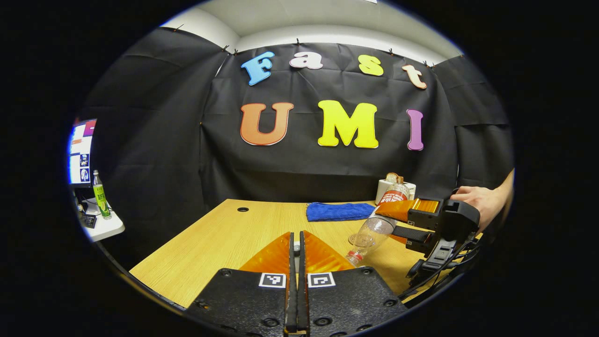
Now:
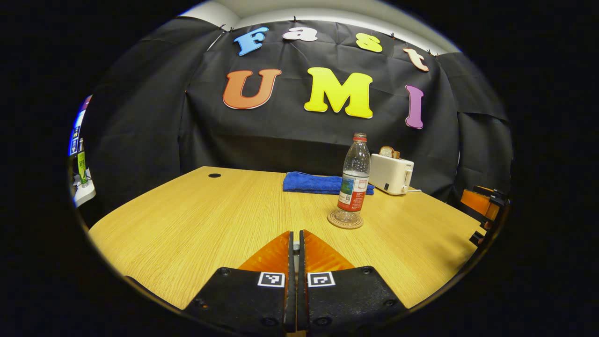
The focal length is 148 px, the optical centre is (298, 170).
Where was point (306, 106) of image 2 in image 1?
[319, 142]
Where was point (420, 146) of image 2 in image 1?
[422, 165]
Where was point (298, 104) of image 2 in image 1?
[312, 140]
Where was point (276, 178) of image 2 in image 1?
[299, 209]
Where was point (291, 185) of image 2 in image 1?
[314, 216]
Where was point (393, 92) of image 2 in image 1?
[396, 118]
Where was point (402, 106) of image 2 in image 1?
[404, 132]
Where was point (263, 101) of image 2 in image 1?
[280, 138]
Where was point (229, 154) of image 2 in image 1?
[251, 188]
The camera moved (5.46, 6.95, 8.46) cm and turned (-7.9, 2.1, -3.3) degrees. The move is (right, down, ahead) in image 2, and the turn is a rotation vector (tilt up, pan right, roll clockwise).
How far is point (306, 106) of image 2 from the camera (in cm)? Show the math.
Same point in image 1: (319, 142)
Lens distortion: too large to triangulate
Estimated depth ≈ 58.7 cm
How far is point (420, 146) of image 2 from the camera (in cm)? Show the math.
Same point in image 1: (422, 165)
Lens distortion: too large to triangulate
Estimated depth ≈ 59.3 cm
